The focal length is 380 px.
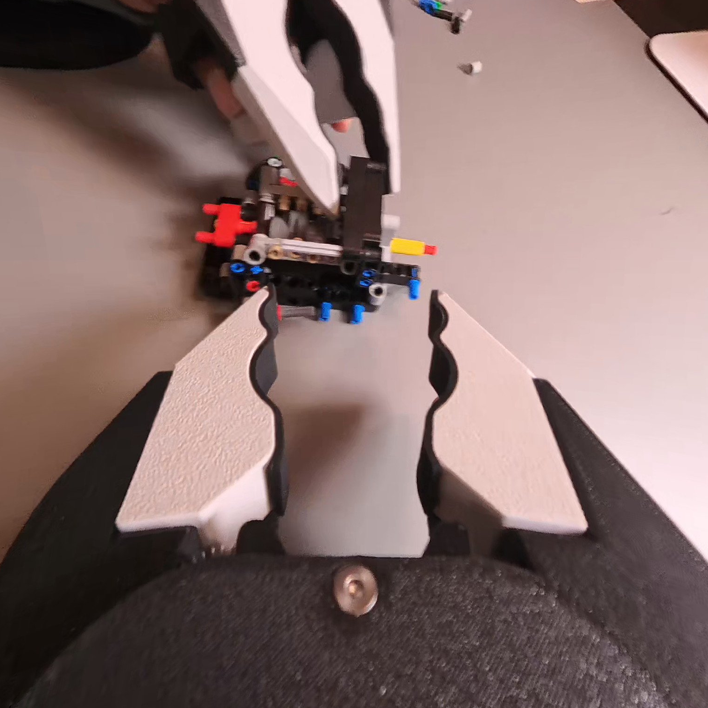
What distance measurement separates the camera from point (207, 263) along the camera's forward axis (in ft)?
0.581

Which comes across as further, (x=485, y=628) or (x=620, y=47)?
(x=620, y=47)

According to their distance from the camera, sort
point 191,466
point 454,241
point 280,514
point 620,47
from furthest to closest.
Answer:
point 620,47, point 454,241, point 280,514, point 191,466

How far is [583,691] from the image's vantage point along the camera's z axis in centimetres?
4.4

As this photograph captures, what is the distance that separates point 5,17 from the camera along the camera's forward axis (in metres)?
0.209

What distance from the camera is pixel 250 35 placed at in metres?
0.124

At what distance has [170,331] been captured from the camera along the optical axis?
177 millimetres

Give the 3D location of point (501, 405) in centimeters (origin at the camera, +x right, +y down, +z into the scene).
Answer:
(3.2, 1.1, 8.4)

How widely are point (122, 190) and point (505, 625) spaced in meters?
0.243

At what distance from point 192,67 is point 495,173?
7.13 inches

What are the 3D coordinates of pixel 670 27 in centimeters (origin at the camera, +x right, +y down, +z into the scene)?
(29.3, -30.3, 32.2)

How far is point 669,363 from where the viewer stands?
0.658 feet

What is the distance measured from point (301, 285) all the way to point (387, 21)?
4.76 inches

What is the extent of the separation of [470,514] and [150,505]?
0.182ft

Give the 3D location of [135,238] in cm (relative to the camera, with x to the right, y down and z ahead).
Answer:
(-11.3, -6.1, 19.1)

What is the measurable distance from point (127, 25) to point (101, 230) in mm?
159

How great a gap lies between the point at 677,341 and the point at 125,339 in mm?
285

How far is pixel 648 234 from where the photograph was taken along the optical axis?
230mm

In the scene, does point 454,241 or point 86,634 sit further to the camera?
point 454,241

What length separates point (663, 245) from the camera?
228 mm

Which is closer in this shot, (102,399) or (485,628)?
(485,628)

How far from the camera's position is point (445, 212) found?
219mm

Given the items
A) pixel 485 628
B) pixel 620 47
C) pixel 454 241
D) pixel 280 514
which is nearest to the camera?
pixel 485 628
